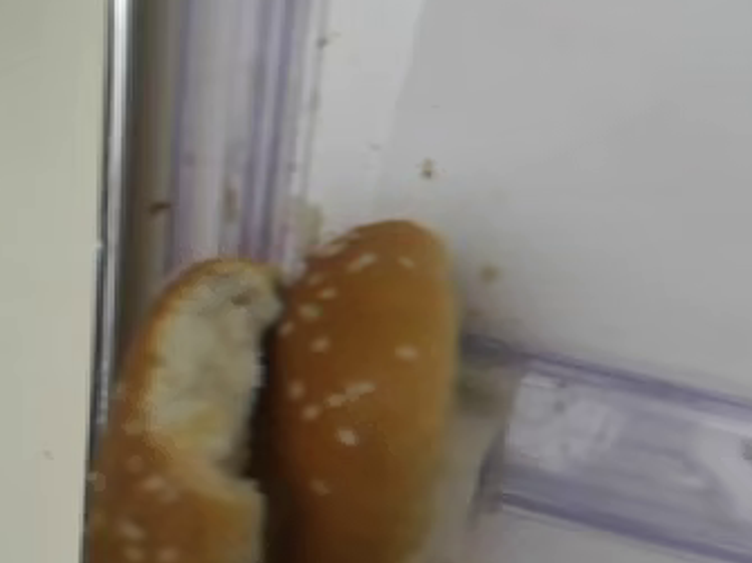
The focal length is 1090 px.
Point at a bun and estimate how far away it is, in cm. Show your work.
Location: (358, 400)
Edges: (259, 469), (432, 498)
Span in pixels = √((432 - 259)² + (498 - 469)²) = 175 px
True span ≈ 2.5 cm
Distance from the camera = focal length · true span / span in pixels = 1090 · 2.5 / 175 = 15.6 cm
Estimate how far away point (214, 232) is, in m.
0.217
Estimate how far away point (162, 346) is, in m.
0.149
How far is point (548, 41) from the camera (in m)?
0.192
